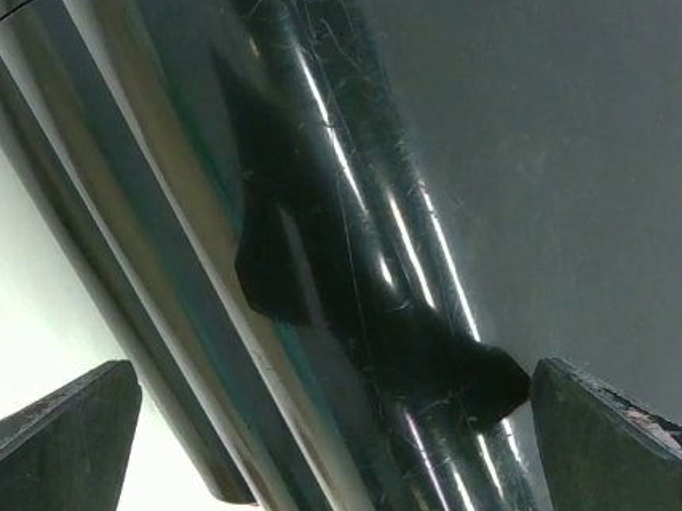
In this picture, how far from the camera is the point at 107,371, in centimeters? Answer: 13.0 centimeters.
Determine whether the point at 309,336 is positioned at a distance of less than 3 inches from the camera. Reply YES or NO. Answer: NO.
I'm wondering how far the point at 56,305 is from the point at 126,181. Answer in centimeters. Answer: 11.4 centimeters.
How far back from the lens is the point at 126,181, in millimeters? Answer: 174 millimeters.
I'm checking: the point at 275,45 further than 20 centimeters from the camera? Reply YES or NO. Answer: NO.
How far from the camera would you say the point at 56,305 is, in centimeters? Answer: 26.6 centimeters.
